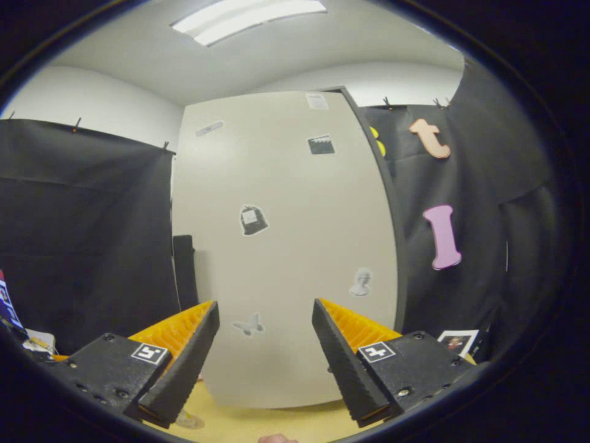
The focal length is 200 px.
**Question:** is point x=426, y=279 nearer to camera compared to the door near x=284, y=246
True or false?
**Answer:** False.

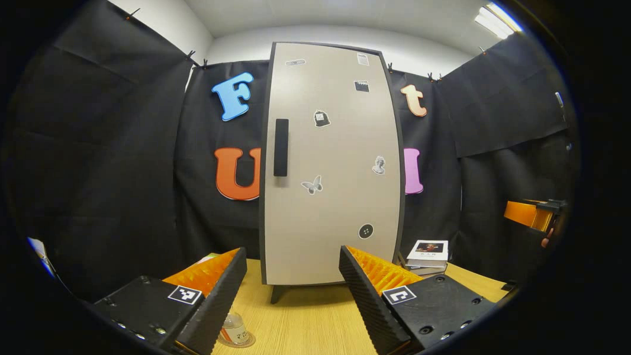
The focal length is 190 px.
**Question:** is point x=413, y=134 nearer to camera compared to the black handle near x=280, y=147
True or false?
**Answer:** False.

